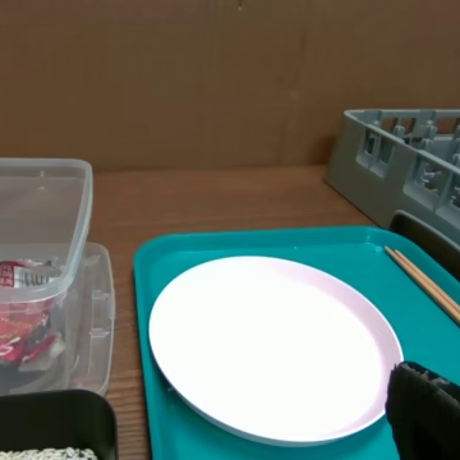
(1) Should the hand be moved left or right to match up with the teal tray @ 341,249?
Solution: right
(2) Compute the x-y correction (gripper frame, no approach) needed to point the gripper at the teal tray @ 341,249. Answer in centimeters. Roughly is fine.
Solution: Shift 16 cm to the right and 15 cm down.
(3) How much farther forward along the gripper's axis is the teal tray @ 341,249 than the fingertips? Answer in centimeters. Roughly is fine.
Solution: Around 33 cm forward.
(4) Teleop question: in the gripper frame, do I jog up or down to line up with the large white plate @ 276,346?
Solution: The gripper should go down.
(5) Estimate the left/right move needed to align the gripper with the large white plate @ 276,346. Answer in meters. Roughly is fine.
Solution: About 0.07 m to the right.
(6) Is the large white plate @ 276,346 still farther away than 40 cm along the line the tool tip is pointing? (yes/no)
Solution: No.
